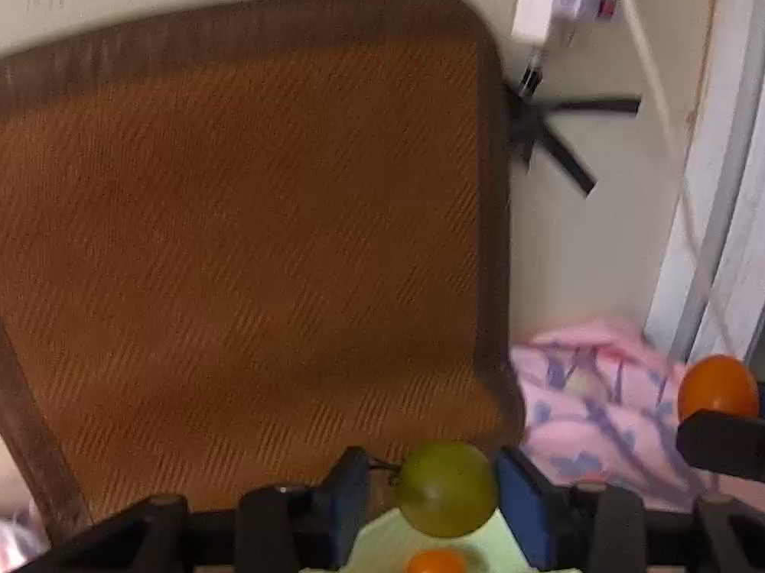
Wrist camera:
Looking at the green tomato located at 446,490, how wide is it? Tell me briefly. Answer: 0.03 meters wide.
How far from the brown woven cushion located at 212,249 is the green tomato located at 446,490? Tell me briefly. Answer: ~0.23 meters
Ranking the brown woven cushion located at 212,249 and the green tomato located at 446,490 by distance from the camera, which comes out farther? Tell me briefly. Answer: the brown woven cushion
